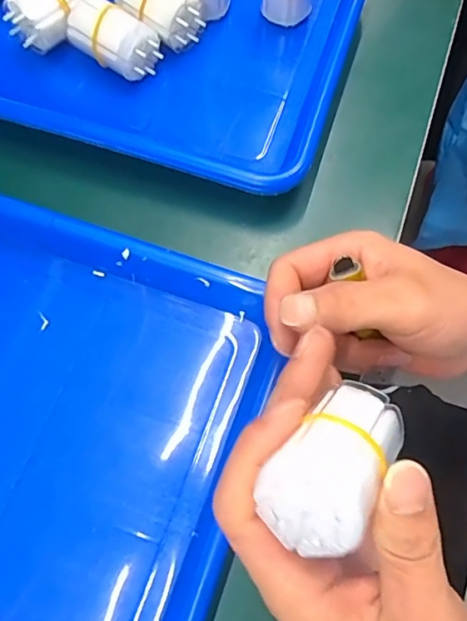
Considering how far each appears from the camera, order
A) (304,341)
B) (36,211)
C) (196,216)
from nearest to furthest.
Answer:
(304,341) → (36,211) → (196,216)

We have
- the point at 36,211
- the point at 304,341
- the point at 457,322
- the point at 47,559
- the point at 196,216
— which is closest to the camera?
the point at 304,341

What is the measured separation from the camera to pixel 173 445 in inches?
12.02

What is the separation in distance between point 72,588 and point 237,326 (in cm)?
16.7

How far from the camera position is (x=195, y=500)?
0.295 metres

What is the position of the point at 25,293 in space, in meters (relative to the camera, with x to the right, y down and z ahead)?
(-0.131, -0.012, 0.342)

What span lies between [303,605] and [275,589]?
0.036 ft

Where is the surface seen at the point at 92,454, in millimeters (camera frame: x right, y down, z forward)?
(-79, 82, 308)

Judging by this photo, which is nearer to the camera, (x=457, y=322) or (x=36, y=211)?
(x=457, y=322)

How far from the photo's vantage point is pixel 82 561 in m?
0.293

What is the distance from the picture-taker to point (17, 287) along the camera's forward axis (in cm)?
34.4

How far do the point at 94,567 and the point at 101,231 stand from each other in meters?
0.189

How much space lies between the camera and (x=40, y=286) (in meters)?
0.342

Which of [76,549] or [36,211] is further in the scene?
[36,211]

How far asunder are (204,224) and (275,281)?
0.119 m

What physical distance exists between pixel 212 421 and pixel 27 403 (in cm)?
10.9

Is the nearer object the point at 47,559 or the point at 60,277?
the point at 47,559

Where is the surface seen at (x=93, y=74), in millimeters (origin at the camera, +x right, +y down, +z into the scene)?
(-104, -177, 394)

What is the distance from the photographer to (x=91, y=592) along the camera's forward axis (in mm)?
287

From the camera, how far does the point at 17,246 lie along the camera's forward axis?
34.9cm

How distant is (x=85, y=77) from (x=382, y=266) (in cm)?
27.9

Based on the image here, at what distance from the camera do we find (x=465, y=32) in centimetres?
65.9

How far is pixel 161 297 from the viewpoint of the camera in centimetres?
33.6
